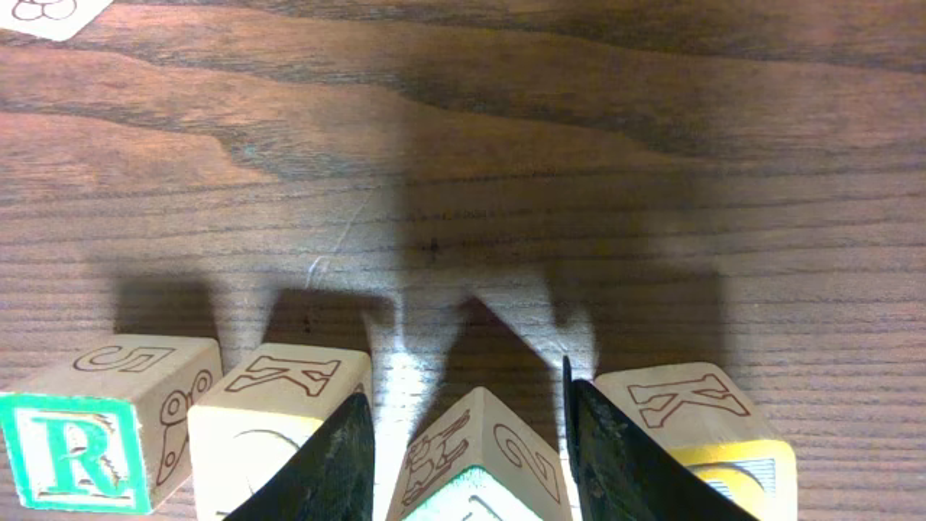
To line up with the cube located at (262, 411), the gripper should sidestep left.
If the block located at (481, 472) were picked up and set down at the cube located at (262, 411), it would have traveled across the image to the left.
